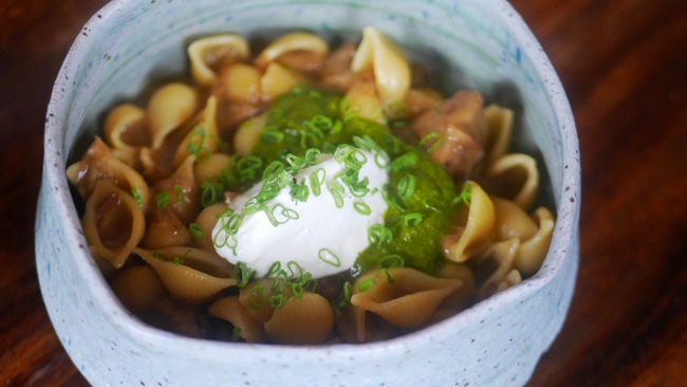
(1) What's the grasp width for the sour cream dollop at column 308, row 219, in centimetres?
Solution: Side to side, the width of the sour cream dollop at column 308, row 219 is about 2.9 cm.
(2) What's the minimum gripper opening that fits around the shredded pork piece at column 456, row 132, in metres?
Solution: Edge to edge, the shredded pork piece at column 456, row 132 spans 0.024 m.
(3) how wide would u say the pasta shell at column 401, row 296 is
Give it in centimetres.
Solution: Measured across, the pasta shell at column 401, row 296 comes to 1.6 cm.
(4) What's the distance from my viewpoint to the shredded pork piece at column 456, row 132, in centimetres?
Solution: The shredded pork piece at column 456, row 132 lies at roughly 38.5 cm from the camera.
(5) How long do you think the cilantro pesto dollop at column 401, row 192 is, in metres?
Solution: Tip to tip, the cilantro pesto dollop at column 401, row 192 measures about 0.066 m.
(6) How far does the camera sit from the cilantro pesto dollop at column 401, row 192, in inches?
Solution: Looking through the camera, the cilantro pesto dollop at column 401, row 192 is about 14.7 in away.
